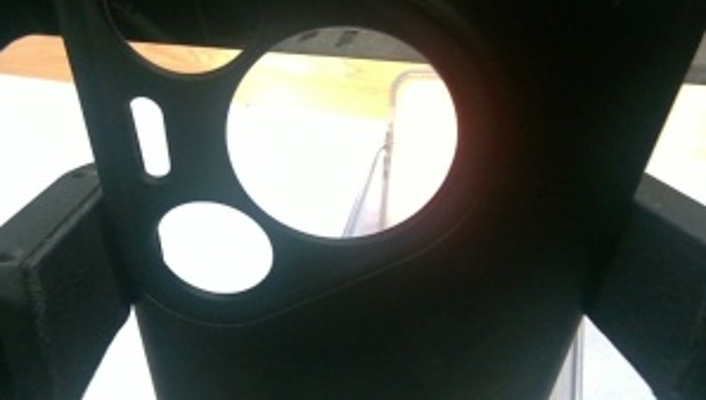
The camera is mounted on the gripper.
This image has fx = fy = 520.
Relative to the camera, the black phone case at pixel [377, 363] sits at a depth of 89 millimeters.
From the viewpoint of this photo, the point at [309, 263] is 80 millimeters away.
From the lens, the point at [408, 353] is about 89 millimeters away.
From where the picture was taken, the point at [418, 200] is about 256 millimeters away.
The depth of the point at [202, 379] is 90 millimeters.
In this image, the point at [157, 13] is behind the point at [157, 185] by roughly 1375 millimeters.
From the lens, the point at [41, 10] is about 1334 millimeters away.
